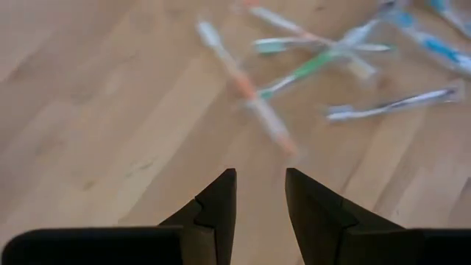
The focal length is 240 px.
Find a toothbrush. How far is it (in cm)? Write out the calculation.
Location: (274, 124)
Opposite edges: (198, 21), (295, 155)
Apparent size = sqrt((295 - 198)^2 + (155 - 21)^2) = 165 px
Physical size ≈ 19.6 cm
Distance = focal length * physical size / apparent size = 240 * 19.6 / 165 = 28.5 cm
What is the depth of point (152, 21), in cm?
27.5
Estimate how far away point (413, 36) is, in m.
0.319
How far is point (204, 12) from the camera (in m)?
0.284
